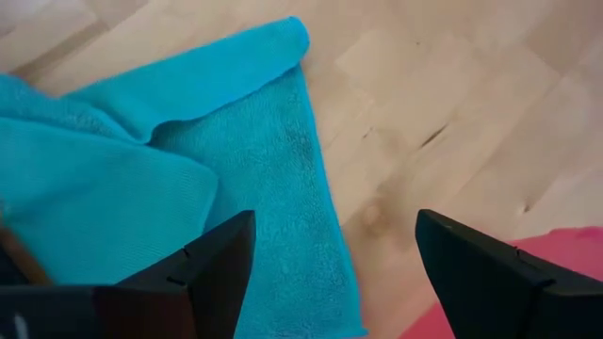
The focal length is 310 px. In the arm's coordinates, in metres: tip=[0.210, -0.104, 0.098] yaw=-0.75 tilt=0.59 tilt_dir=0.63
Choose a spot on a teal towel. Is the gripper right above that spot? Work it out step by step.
Teal towel: pixel (174, 146)
Where the gripper would land: (300, 235)
Gap right in the image ≈ -0.090 m
Gap up in the image ≈ 0.061 m
Image right, in the arm's axes = (cos(yaw), sin(yaw)) = (cos(-0.75), sin(-0.75)) = (0.732, -0.682)
Image up, in the arm's axes = (-sin(yaw), cos(yaw)) = (0.682, 0.732)
Move = gap right × image right + gap up × image up = -0.090 × (0.732, -0.682) + 0.061 × (0.682, 0.732) = (-0.024, 0.106) m
Goal = tip + move = (0.210, -0.104) + (-0.024, 0.106) = (0.186, 0.002) m
Length of the move = √((-0.024)² + 0.106²) = 0.109 m
Lined up (within 0.02 m)? 0.109 ≥ 0.02, so no
